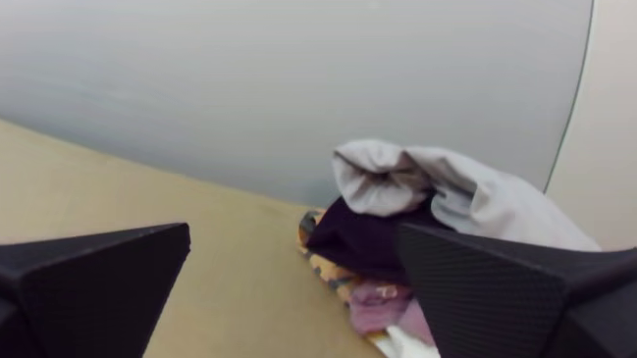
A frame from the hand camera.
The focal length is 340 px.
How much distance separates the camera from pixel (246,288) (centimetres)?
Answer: 33.3 centimetres
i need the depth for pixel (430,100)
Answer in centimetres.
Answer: 56.0 centimetres
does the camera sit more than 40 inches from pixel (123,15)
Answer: no
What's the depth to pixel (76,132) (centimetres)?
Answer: 52.1 centimetres
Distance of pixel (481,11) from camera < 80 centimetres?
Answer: yes
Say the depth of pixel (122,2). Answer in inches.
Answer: 17.7 inches
